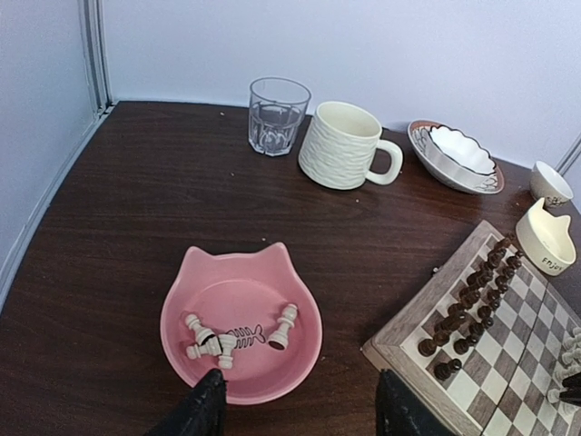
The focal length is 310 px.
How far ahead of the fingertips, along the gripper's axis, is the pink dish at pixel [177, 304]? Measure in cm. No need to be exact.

about 12 centimetres

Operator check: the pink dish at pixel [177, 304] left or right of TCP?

left

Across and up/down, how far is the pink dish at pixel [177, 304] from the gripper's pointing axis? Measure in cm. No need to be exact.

10 centimetres to the left; 7 centimetres down

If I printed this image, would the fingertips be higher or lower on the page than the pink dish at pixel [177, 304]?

lower

